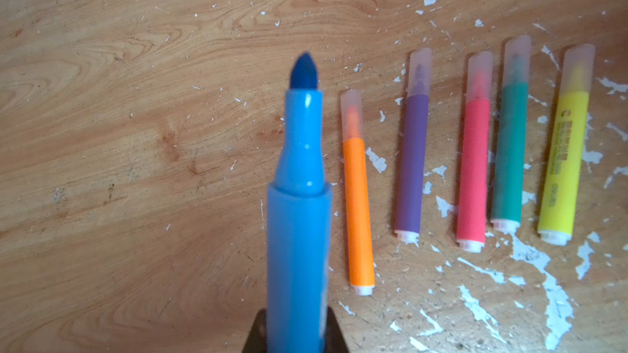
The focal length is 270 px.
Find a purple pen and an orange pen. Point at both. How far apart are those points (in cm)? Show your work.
Purple pen: pixel (421, 61), depth ~ 20.7 cm
Orange pen: pixel (356, 187), depth ~ 18.9 cm
Offset across the image ~ 10.3 cm
Depth offset = 20.7 - 18.9 = 1.8 cm
Distance = sqrt(offset across the image**2 + depth offset**2) = sqrt(10.3**2 + 1.8**2) = 10.5 cm
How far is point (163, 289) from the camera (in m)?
0.20
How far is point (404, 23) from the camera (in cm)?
22.6
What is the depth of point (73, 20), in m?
0.27
